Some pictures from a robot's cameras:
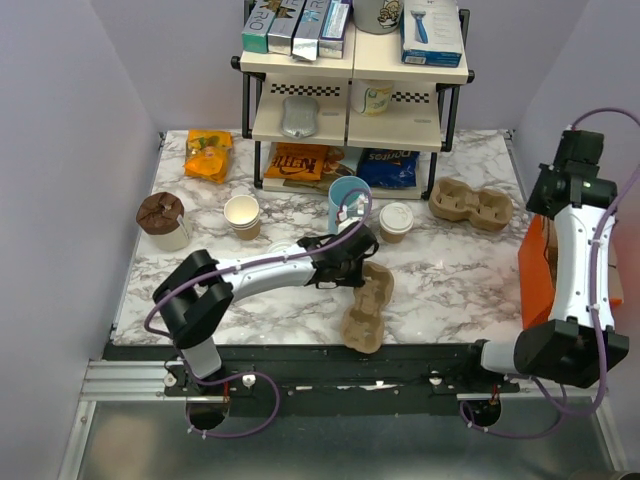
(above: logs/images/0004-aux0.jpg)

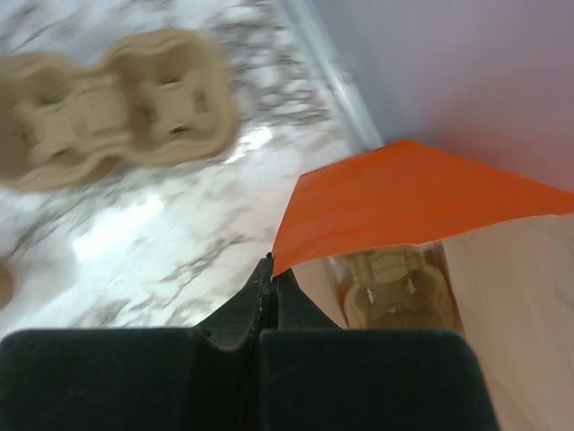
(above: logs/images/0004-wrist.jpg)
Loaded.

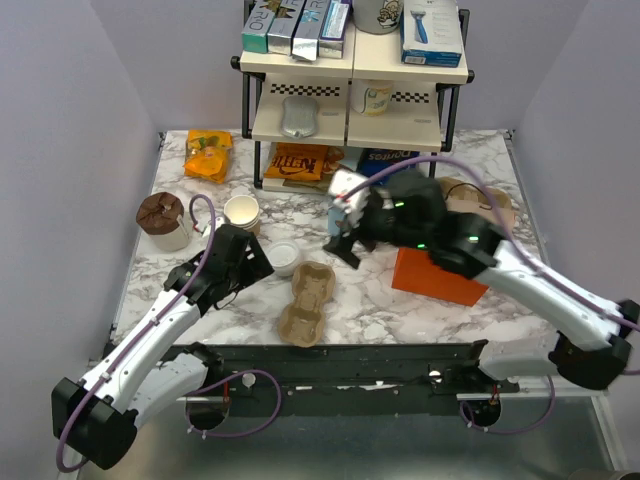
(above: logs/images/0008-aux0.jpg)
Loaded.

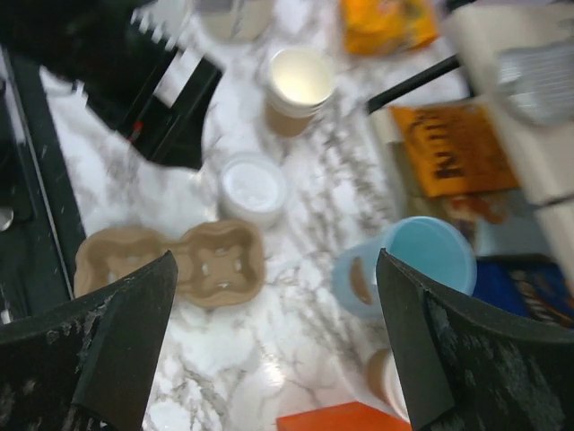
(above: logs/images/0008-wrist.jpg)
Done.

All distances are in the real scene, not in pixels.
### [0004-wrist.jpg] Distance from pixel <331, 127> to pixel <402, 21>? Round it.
~14 cm

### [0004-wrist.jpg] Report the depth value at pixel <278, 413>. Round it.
About 3 cm.

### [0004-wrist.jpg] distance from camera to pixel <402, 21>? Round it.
About 27 cm.

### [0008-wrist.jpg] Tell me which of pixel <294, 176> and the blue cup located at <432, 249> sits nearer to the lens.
It's the blue cup located at <432, 249>.

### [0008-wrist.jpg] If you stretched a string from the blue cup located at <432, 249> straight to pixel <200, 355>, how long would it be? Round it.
Around 31 cm.

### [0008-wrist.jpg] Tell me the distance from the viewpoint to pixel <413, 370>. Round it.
That's 11 cm.

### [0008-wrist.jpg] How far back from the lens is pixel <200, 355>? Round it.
Close to 43 cm.

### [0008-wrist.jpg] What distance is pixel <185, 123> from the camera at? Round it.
About 29 cm.

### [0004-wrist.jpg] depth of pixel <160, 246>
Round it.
Maybe 38 cm.

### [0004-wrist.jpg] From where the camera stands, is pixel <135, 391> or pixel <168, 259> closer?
Closer: pixel <135, 391>

